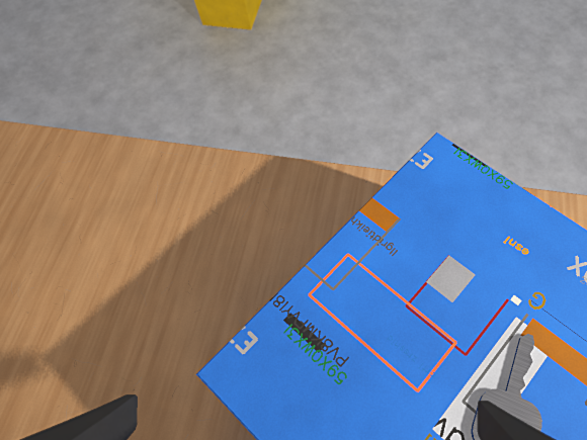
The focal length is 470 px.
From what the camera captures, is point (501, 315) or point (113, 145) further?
point (113, 145)

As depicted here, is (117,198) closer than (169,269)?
No

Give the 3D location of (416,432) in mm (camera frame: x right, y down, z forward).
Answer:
(54, 93, 201)

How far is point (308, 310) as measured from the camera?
232 mm

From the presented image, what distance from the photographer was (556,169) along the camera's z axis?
3.848ft

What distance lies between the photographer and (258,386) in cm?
21.9

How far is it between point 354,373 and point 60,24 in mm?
1762

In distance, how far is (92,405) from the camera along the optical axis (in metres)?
0.30

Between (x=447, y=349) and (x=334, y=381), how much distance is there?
5.5 centimetres

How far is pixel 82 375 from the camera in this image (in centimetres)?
31.4

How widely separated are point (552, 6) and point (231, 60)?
104.2 cm

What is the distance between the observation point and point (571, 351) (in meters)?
0.21

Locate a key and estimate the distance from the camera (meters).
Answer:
[513,391], 0.201 meters

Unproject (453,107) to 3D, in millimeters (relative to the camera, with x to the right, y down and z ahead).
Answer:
(458, -320, 1300)

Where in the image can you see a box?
(455,325)

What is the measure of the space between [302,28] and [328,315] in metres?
1.44

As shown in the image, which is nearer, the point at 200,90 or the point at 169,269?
the point at 169,269

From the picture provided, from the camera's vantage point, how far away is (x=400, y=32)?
1.46m

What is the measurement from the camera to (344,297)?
9.17 inches
